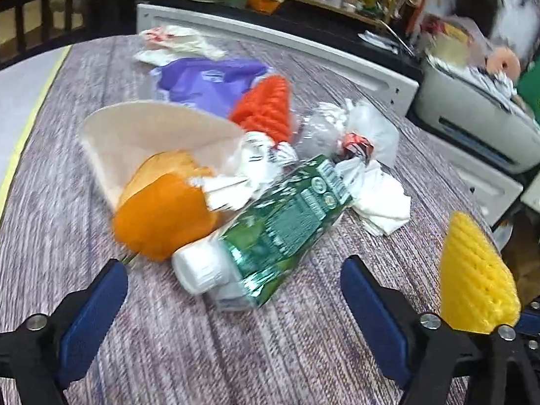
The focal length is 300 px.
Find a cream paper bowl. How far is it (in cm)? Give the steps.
Position in the image: (155, 139)
Edge pixels: (88, 165), (229, 121)
Size in the image = sqrt((229 - 88)**2 + (165 - 121)**2) = 148 px
Real size ~ 10.8 cm
Distance = focal length * real size / size in the image = 300 * 10.8 / 148 = 21.9 cm
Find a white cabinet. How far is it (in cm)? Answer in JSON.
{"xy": [283, 35], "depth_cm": 65.9}
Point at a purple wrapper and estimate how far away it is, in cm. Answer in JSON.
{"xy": [209, 79], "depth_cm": 34.4}
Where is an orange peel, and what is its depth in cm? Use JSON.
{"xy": [160, 212], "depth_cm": 15.5}
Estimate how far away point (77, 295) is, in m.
0.084
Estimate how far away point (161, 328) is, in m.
0.167
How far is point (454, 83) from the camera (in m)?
0.516
